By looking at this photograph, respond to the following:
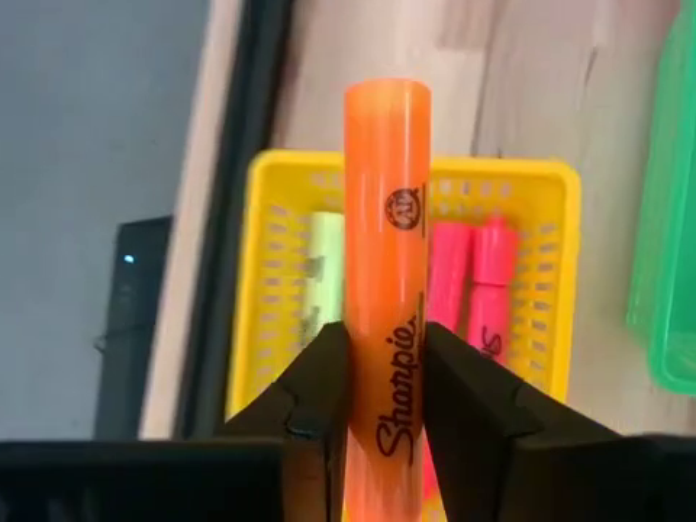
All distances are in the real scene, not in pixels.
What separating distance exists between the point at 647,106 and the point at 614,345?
0.10m

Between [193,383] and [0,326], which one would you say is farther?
[0,326]

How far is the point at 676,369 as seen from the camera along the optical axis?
15.0cm

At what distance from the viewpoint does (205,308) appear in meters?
0.22

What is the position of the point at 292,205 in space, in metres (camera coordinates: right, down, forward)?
(-0.023, -0.023, 0.191)

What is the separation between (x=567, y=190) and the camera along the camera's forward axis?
0.15 m

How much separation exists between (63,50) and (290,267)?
124.8cm

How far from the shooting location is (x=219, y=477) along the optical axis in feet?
0.12

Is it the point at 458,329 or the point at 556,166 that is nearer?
the point at 556,166

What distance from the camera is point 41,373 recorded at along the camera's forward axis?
109.3 centimetres

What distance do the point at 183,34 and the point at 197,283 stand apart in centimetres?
98.8

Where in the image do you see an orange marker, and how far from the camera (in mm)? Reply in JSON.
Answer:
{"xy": [384, 205], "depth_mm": 88}

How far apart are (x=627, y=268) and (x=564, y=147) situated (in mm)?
59

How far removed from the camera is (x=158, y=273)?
954 mm

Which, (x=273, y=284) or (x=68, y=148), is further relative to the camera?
(x=68, y=148)

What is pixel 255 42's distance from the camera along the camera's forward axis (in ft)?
0.75

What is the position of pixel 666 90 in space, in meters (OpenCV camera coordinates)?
(0.121, -0.065, 0.178)

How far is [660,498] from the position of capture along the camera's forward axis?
37 millimetres
